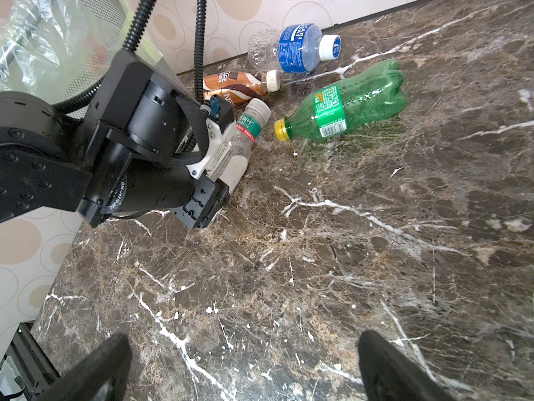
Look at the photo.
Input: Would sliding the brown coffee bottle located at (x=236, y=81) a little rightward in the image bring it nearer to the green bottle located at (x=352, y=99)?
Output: yes
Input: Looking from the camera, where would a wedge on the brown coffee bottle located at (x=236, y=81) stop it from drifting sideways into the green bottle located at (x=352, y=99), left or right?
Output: right
